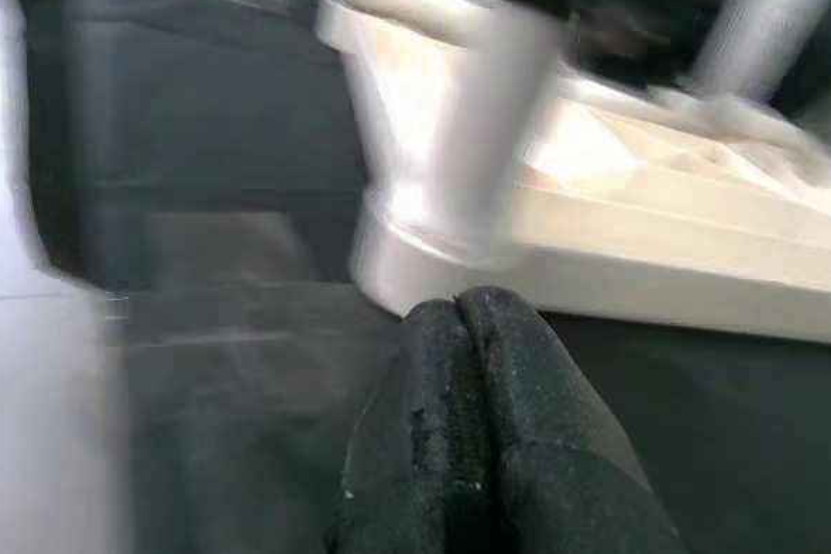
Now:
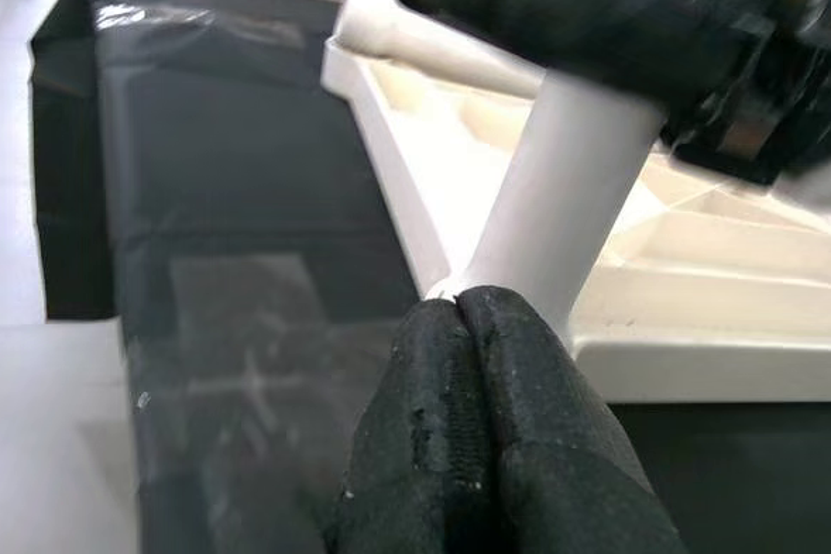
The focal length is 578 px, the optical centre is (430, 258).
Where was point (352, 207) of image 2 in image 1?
[336, 168]
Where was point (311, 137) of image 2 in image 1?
[294, 98]
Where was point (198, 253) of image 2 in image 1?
[176, 208]
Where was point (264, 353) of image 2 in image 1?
[245, 308]
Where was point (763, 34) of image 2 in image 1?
moved
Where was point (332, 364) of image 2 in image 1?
[315, 320]
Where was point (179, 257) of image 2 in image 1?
[157, 212]
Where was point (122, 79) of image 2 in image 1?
[94, 35]
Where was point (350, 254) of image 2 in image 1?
[334, 214]
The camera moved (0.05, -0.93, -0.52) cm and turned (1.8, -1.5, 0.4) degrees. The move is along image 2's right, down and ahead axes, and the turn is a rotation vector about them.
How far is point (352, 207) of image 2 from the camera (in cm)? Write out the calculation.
Match in image 1: (336, 168)
Lens distortion: small
With the camera's turn undone = (336, 168) rotated by (-1.8, 1.5, -0.4) degrees = (351, 187)
Parallax in y = 187 − 207 = -20 px
Pixels from centre = 187 − 258 = -71 px
Depth = (focal length × move down − pixels from centre × move ahead) ÷ parallax = (578 × (-0.93) − (-71) × (-0.52)) ÷ (-20) = (-537.54 − 36.92) ÷ (-20) = -574.46 ÷ (-20) = 28.7 cm
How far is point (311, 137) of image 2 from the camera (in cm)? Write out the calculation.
Match in image 1: (294, 98)
Lens distortion: small
With the camera's turn undone = (294, 98) rotated by (-1.8, 1.5, -0.4) degrees = (310, 119)
Parallax in y = 119 − 137 = -18 px
Pixels from centre = 119 − 258 = -139 px
Depth = (focal length × move down − pixels from centre × move ahead) ÷ parallax = (578 × (-0.93) − (-139) × (-0.52)) ÷ (-18) = (-537.54 − 72.28) ÷ (-18) = -609.82 ÷ (-18) = 33.9 cm
